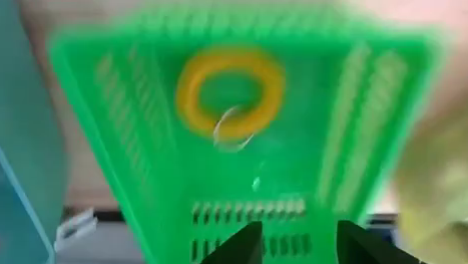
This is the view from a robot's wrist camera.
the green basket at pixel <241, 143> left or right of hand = left
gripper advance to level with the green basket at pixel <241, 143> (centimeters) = 8
